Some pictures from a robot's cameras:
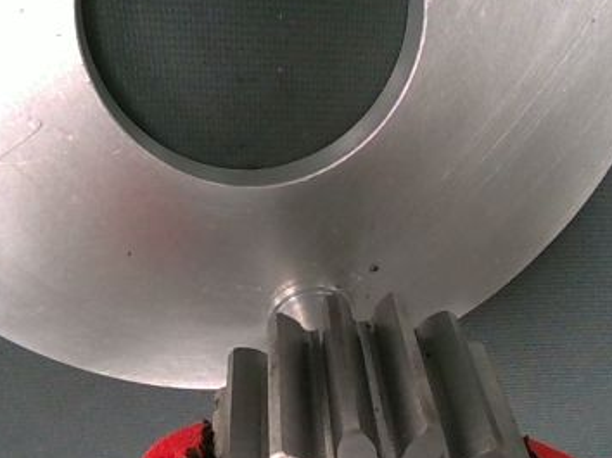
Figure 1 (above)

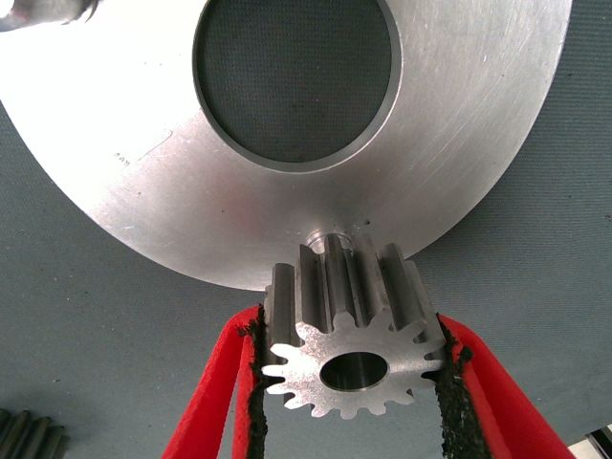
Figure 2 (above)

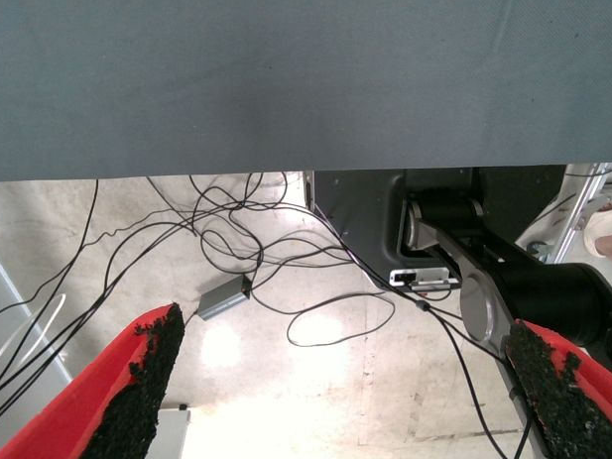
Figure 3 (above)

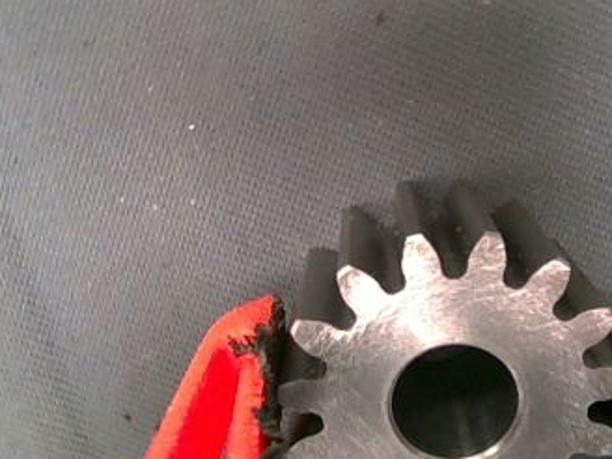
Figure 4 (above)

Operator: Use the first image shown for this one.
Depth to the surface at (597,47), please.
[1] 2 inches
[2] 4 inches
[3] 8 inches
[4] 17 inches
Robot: [2] 4 inches
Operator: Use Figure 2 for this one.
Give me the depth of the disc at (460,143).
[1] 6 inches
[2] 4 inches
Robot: [2] 4 inches
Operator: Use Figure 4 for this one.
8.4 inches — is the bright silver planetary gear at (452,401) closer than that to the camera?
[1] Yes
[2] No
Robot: [1] Yes
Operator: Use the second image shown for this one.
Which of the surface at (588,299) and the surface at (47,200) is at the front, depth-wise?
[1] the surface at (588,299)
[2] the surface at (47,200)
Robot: [2] the surface at (47,200)
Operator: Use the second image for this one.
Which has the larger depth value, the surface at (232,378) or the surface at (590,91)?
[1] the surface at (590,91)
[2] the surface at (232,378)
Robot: [1] the surface at (590,91)
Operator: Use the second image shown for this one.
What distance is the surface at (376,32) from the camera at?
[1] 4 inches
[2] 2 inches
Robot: [1] 4 inches
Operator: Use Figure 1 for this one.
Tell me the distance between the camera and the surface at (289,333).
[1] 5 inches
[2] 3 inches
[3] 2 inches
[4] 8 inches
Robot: [2] 3 inches
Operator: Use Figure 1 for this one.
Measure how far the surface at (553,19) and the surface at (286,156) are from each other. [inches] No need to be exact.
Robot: 2 inches.
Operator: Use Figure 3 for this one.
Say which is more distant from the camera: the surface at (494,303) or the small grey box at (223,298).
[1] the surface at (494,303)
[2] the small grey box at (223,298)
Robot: [2] the small grey box at (223,298)
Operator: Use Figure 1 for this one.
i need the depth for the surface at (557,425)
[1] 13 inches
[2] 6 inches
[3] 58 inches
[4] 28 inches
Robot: [2] 6 inches
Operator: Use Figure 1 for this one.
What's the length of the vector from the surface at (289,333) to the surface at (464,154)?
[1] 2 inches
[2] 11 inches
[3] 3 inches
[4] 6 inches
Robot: [1] 2 inches
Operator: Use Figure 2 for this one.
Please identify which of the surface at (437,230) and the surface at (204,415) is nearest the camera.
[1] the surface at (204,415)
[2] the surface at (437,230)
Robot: [1] the surface at (204,415)
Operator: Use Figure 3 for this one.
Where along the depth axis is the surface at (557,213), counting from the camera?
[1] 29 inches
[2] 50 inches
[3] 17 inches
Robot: [2] 50 inches
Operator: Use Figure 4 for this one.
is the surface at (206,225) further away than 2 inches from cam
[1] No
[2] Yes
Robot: [2] Yes
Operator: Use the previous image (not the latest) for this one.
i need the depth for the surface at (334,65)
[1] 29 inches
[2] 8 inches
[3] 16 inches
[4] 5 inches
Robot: [2] 8 inches
